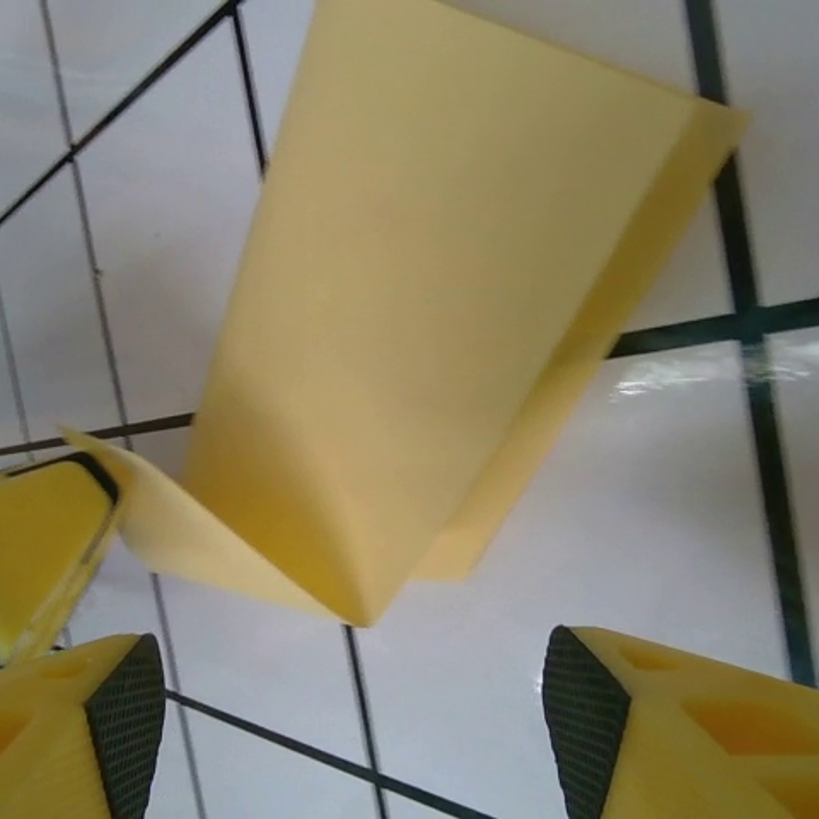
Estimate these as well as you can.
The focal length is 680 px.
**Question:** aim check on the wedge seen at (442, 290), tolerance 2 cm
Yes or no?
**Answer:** No.

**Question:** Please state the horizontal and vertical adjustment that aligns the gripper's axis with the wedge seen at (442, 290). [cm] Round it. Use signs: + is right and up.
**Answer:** (2, 4)

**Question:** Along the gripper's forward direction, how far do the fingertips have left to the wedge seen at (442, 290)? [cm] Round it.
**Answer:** 6

